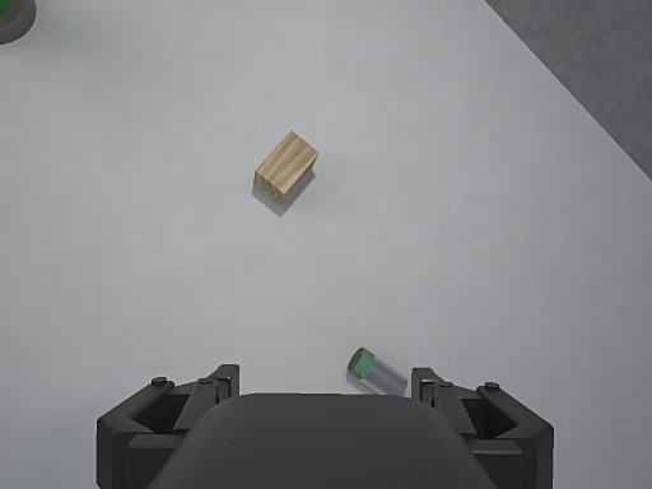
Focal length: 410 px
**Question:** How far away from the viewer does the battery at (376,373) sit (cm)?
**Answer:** 44.9 centimeters

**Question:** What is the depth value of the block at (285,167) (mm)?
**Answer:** 452 millimeters

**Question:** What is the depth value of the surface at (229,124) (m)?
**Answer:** 0.497 meters

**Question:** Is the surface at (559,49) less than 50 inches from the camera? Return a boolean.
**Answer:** false

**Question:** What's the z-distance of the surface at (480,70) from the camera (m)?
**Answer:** 0.589 meters

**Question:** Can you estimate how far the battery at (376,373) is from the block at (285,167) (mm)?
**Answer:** 244 millimeters

